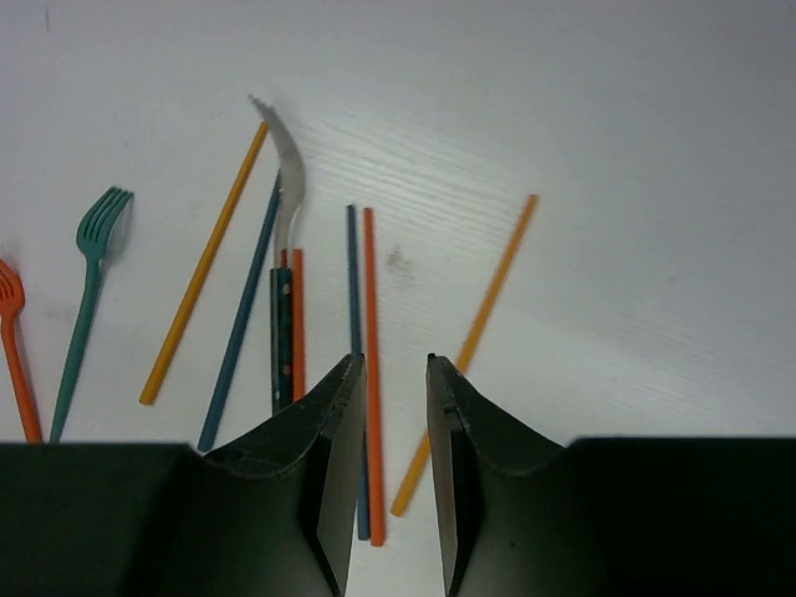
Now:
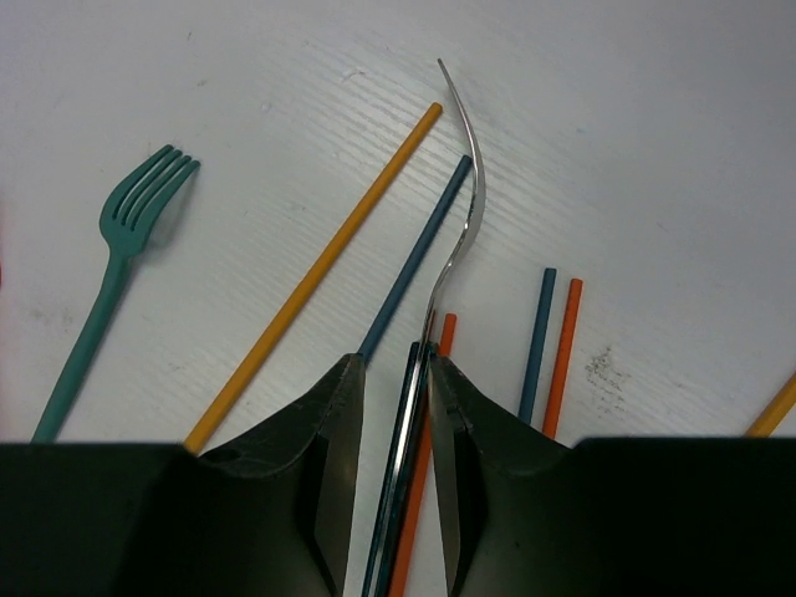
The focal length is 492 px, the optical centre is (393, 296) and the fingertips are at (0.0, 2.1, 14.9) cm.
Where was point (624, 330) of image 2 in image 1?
[403, 232]
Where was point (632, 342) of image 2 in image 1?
[410, 239]
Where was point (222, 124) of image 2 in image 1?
[142, 167]
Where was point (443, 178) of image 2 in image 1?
[276, 168]
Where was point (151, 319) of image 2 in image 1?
[119, 299]
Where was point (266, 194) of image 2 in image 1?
[175, 203]
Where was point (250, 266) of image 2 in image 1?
[174, 251]
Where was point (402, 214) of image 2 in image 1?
[257, 195]
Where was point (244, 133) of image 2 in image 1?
[156, 169]
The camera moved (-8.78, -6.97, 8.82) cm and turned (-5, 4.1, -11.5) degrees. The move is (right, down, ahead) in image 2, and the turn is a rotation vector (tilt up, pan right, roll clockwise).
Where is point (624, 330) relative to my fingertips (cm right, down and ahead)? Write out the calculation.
Match in image 1: (403, 232)
Lens distortion: small
Without the rotation = (403, 232) rotated by (5, -4.1, 11.5) degrees = (385, 188)
Shift in x = 385 - 624 = -239 px
Pixels from centre = 385 - 393 = -8 px
Depth = (focal length × move right - pixels from centre × move ahead) / shift = (492 × (-8.78) - (-8) × 8.82) / (-239) = (-4319.76 - (-70.56)) / (-239) = -4249.2 / (-239) = 17.8 cm
Right of the camera = (x - centre x) × depth / focal length = (624 - 393) × 17.8 / 492 = 8.4 cm
Down from the camera = (y - centre y) × depth / focal length = (330 - 296) × 17.8 / 492 = 1.2 cm
Offset = (right, down, depth) - fingertips = (8.4, 1.2, 17.8) - (0.0, 2.1, 14.9) = (8.4, -0.9, 2.9) cm
Would closing now pinch that exact spot? no
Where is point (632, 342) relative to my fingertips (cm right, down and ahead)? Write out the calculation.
Match in image 1: (410, 239)
Lens distortion: small
Without the rotation = (410, 239) rotated by (5, -4.1, 11.5) degrees = (390, 196)
Shift in x = 390 - 632 = -242 px
Pixels from centre = 390 - 393 = -3 px
Depth = (focal length × move right - pixels from centre × move ahead) / shift = (492 × (-8.78) - (-3) × 8.82) / (-242) = (-4319.76 - (-26.46)) / (-242) = -4293.3 / (-242) = 17.7 cm
Right of the camera = (x - centre x) × depth / focal length = (632 - 393) × 17.7 / 492 = 8.6 cm
Down from the camera = (y - centre y) × depth / focal length = (342 - 296) × 17.7 / 492 = 1.7 cm
Offset = (right, down, depth) - fingertips = (8.6, 1.7, 17.7) - (0.0, 2.1, 14.9) = (8.6, -0.4, 2.8) cm
Would closing now pinch that exact spot? no
